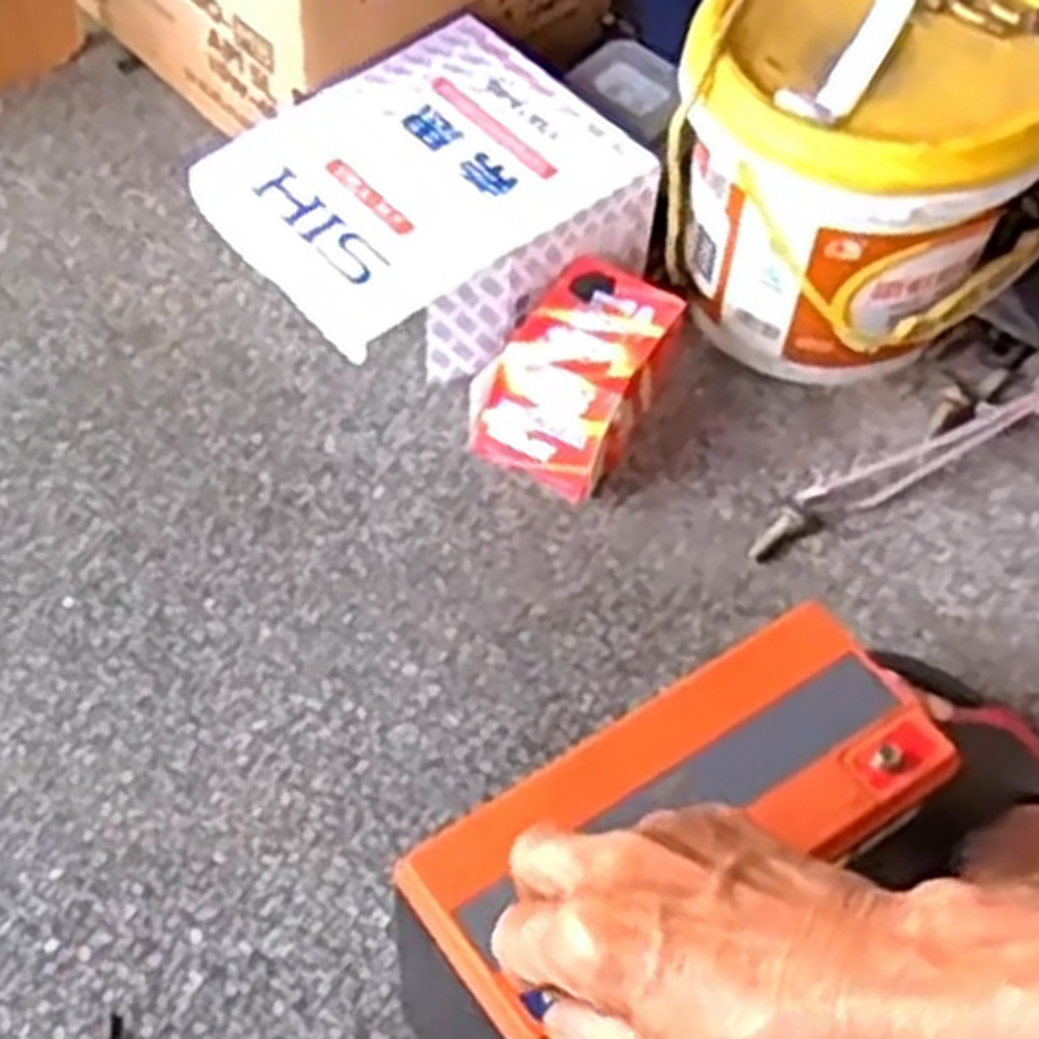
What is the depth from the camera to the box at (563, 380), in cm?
78.5
